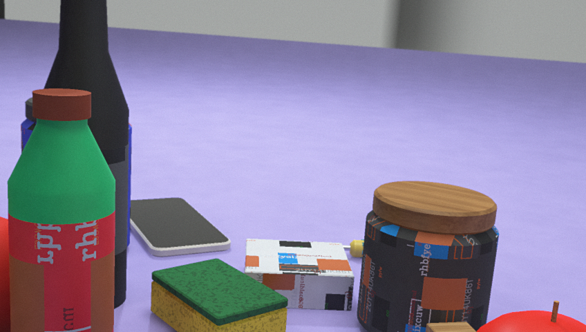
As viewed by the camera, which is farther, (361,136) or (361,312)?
(361,136)

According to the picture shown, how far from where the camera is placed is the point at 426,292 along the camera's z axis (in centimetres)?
43.1

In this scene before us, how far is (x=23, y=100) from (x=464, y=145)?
0.860m

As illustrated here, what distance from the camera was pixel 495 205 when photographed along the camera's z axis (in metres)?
0.450

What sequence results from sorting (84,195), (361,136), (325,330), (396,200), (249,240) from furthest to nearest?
(361,136) → (249,240) → (325,330) → (396,200) → (84,195)

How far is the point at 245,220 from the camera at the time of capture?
0.700 meters

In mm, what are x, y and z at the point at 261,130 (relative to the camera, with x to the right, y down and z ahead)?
(-56, -63, 1222)

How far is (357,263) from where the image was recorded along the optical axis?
1.979 ft

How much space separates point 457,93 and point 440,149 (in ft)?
3.150

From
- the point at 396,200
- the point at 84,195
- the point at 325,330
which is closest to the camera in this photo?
the point at 84,195

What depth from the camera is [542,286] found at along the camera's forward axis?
22.80 inches

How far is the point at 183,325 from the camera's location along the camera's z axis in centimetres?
44.4

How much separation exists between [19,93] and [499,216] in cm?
107.8

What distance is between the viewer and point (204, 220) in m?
0.664

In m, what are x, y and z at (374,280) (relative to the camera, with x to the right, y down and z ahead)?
(0.054, 0.075, 0.452)

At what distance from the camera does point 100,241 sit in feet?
1.222

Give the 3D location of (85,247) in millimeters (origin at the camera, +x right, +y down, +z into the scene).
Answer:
(-111, 43, 365)

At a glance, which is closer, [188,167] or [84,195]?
[84,195]

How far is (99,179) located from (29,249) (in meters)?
0.051

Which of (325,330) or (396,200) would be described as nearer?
(396,200)

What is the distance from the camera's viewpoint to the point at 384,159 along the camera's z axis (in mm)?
1048

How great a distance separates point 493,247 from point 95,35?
0.290 meters

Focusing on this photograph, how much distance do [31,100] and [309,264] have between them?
0.257m
